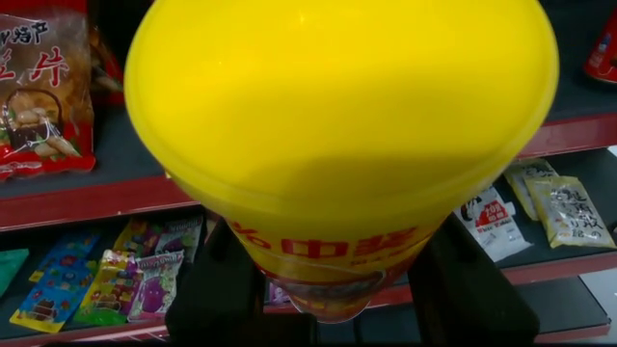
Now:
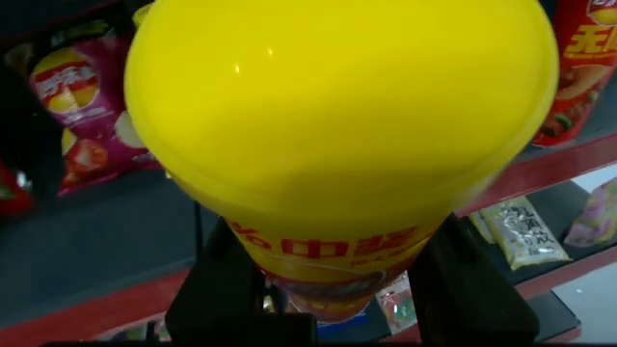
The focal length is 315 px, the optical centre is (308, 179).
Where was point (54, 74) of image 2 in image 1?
out of view
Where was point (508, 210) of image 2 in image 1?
[558, 192]
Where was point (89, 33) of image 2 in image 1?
out of view
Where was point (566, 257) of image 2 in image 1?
[612, 245]
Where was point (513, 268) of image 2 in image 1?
[552, 246]
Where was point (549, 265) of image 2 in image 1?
[591, 249]
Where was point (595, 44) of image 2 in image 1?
out of view
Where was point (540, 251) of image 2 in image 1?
[585, 234]
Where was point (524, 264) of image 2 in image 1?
[565, 244]
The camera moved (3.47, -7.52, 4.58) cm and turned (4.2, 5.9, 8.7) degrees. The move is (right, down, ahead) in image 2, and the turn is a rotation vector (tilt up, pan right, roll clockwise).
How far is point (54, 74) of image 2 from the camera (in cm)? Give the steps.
Match in image 1: out of view, so can't triangulate
Depth by eye ≈ 36.3 cm
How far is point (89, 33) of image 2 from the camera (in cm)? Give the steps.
Match in image 1: out of view, so can't triangulate
Depth by eye ≈ 38.1 cm
